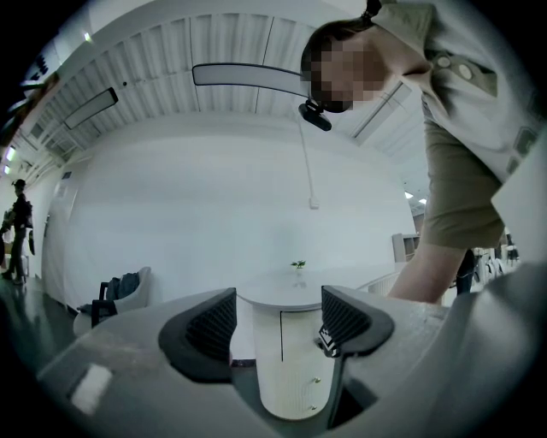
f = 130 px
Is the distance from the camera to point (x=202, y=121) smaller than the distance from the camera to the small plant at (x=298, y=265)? no
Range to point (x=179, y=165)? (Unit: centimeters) Approximately 94.8 centimeters.
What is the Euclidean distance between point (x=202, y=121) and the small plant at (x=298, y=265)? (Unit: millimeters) That's roughly 1783 millimeters.
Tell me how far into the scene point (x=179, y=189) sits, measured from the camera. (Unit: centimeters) 89.7 centimeters, roughly.
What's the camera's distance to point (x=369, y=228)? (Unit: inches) The camera is 47.2 inches from point (x=369, y=228).
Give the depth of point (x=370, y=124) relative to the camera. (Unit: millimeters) The camera is 1273 millimeters from point (x=370, y=124).
